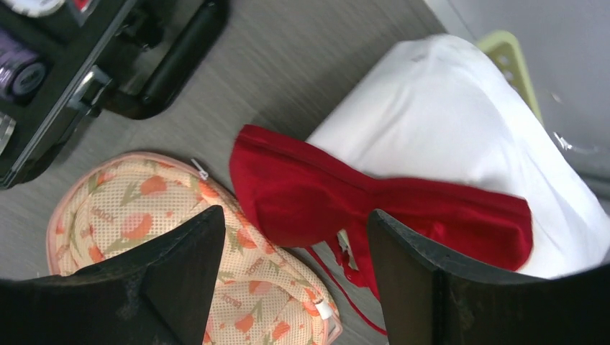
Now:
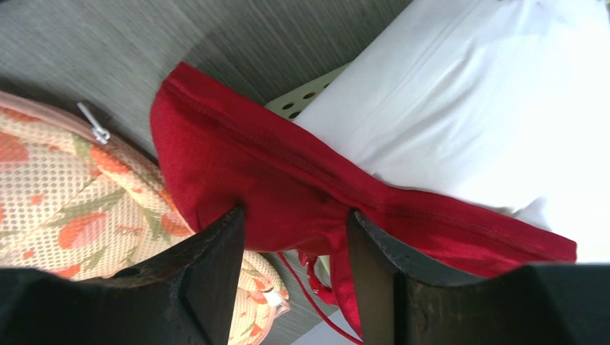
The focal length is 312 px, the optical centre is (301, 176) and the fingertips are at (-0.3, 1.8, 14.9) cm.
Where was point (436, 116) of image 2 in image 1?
[389, 126]
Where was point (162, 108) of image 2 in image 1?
[237, 148]
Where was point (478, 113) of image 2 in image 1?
[413, 121]
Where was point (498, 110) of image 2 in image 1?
[427, 117]
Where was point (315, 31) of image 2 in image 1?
[324, 101]
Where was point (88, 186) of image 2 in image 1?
[195, 207]
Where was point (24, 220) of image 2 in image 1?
[162, 227]
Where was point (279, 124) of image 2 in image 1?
[299, 145]
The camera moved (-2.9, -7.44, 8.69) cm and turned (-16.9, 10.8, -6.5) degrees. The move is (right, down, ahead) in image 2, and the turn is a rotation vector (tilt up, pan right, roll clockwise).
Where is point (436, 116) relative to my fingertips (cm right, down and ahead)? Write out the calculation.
Same point in image 1: (389, 126)
Lens distortion: small
Corrected for the turn = (389, 126) rotated by (16.9, -10.8, 6.5) degrees = (344, 36)
Disparity in x = 344 - 436 = -92 px
Pixels from centre = 344 - 301 = 43 px
Depth = (focal length * move right - pixels from centre * move ahead) / disparity = (312 * (-2.9) - 43 * 8.69) / (-92) = (-904.8 - 373.67) / (-92) = -1278.47 / (-92) = 13.9 cm
Right of the camera = (x - centre x) * depth / focal length = (436 - 301) * 13.9 / 312 = 6.0 cm
Down from the camera = (y - centre y) * depth / focal length = (116 - 176) * 13.9 / 312 = -2.7 cm
From the fingertips = (right, down, depth) - fingertips = (6.0, -2.7, 13.9) - (-0.3, 1.8, 14.9) = (6.3, -4.5, -1.0) cm
Between the fingers? no
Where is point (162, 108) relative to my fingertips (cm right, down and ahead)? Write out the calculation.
Same point in image 1: (237, 148)
Lens distortion: small
Corrected for the turn = (237, 148) rotated by (16.9, -10.8, 6.5) degrees = (174, 33)
Disparity in y = 33 - 108 = -75 px
Pixels from centre = 33 - 176 = -143 px
Depth = (focal length * move down - pixels from centre * move ahead) / disparity = (312 * (-7.44) - (-143) * 8.69) / (-75) = (-2321.28 - (-1242.67)) / (-75) = -1078.61 / (-75) = 14.4 cm
Right of the camera = (x - centre x) * depth / focal length = (162 - 301) * 14.4 / 312 = -6.4 cm
Down from the camera = (y - centre y) * depth / focal length = (108 - 176) * 14.4 / 312 = -3.1 cm
From the fingertips = (right, down, depth) - fingertips = (-6.4, -3.1, 14.4) - (-0.3, 1.8, 14.9) = (-6.1, -4.9, -0.5) cm
Between the fingers? no
